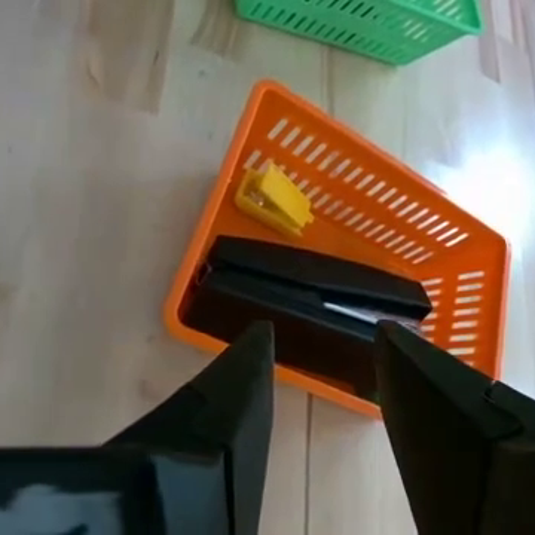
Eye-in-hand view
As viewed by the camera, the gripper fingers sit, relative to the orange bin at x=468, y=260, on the left.
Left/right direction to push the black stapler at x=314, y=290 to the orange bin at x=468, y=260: right.
